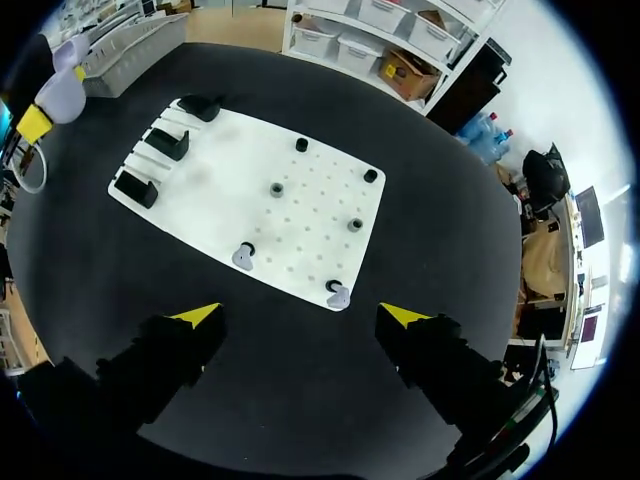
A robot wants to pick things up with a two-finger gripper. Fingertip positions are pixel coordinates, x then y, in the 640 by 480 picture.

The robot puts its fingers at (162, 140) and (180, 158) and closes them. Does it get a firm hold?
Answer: No

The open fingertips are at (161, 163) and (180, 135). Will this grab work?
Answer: Yes

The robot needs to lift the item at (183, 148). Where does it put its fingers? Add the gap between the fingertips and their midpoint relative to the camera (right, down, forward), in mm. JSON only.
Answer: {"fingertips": [[159, 164], [182, 134]], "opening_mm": 42, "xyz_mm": [-148, -91, 181]}

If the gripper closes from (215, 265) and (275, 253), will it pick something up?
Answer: Yes

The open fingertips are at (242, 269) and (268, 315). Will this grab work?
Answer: No

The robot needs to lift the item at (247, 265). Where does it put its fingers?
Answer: [[224, 264], [266, 257]]

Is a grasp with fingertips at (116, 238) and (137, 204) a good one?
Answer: No

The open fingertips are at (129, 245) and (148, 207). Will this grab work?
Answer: No

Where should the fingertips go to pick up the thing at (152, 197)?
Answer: [[140, 191], [174, 214]]

